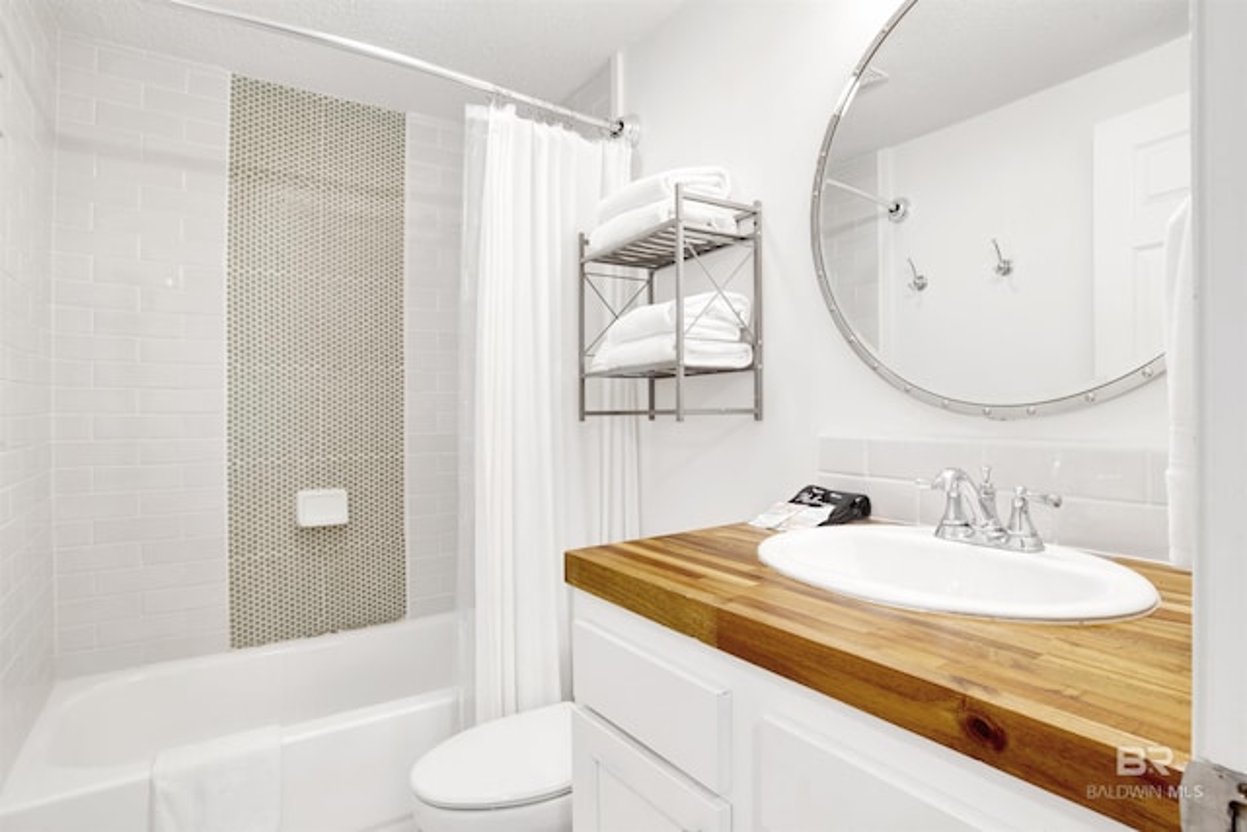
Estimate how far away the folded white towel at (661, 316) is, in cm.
147.9
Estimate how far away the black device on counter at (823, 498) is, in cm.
126.8
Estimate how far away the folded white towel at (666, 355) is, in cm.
147.9
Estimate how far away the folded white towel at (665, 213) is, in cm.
151.7
